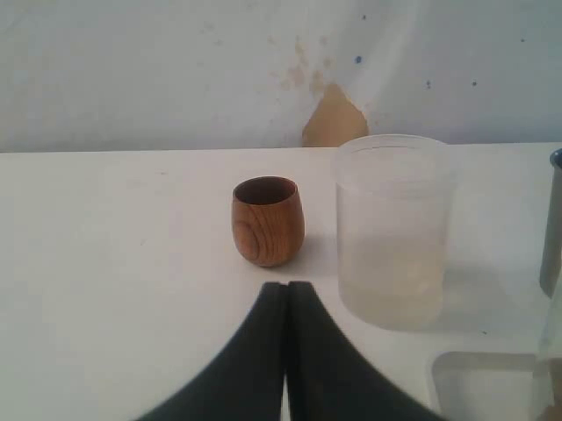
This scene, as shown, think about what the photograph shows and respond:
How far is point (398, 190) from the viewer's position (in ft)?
1.007

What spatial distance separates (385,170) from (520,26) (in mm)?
416

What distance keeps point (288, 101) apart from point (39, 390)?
0.506 m

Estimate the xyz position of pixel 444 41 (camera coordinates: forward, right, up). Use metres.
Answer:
(0.618, 0.234, 0.212)

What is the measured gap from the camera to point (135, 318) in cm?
39.4

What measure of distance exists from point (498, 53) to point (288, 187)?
403 millimetres

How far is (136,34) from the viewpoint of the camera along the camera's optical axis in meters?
0.646

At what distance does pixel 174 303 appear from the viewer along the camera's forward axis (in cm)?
40.7

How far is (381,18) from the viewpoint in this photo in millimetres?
608

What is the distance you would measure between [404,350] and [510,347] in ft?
0.267

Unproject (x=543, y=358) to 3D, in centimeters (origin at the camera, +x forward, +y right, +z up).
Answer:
(29.0, 17.5, -11.1)

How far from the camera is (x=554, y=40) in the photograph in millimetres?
605

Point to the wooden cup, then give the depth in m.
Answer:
(268, 220), 0.404 m

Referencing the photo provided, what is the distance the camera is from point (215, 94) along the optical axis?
69.4cm

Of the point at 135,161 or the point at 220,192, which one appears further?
the point at 135,161

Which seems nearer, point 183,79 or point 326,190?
point 326,190

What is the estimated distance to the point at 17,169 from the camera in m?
0.690

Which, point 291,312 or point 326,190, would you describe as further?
point 326,190
